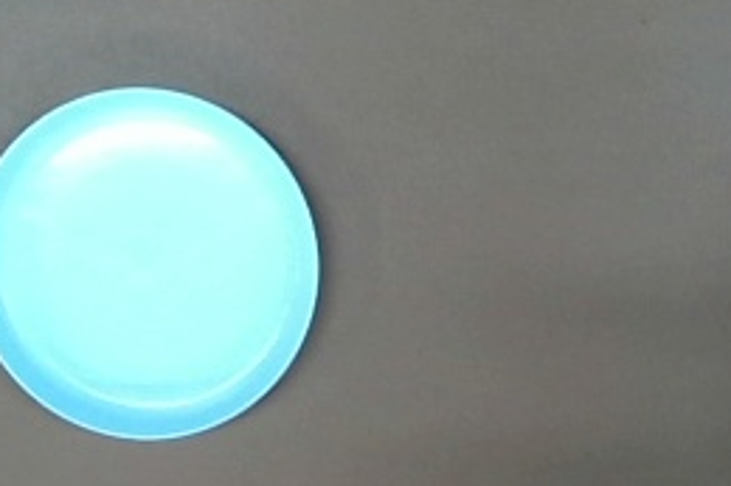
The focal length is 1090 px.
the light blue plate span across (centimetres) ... 18.6
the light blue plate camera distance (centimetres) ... 58.6
